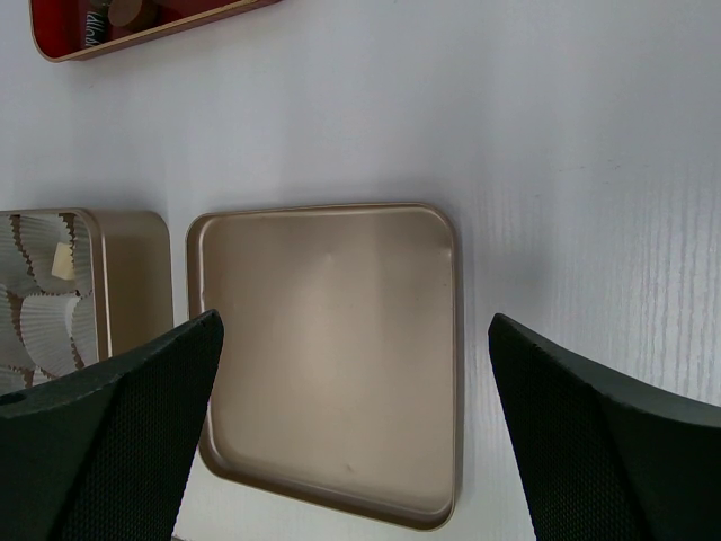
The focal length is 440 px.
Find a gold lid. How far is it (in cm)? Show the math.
Pixel: (327, 338)
Opposite edges: (321, 207), (331, 507)
Apparent span = sqrt((331 - 321)^2 + (507 - 207)^2) = 300 px
Physical span: about 19.2 cm
Depth = focal length * physical span / apparent span = 440 * 19.2 / 300 = 28.2 cm
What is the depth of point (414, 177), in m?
0.25
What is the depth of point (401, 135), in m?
0.25
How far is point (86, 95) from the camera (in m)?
0.35
